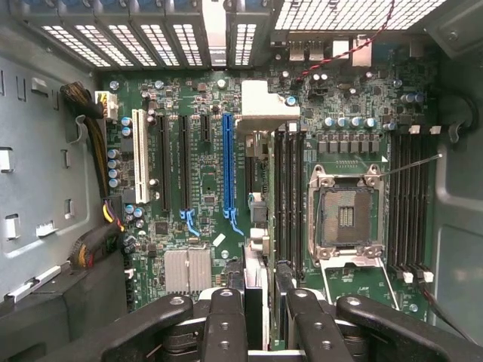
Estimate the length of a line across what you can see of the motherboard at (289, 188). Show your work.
Physical size ≈ 31.7 cm
Endpoints: (111, 192), (432, 185)
Size in the image = √((432 − 111)² + (192 − 185)²) = 321 px
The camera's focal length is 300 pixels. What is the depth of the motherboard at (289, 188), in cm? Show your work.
Distance = focal length × physical size / size in the image = 300 × 31.7 / 321 = 29.6 cm
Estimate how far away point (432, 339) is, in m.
0.081
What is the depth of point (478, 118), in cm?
25.0
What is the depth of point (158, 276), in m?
0.292
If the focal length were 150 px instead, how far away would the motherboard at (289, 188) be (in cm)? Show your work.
Distance = focal length × physical size / size in the image = 150 × 31.7 / 321 = 14.8 cm
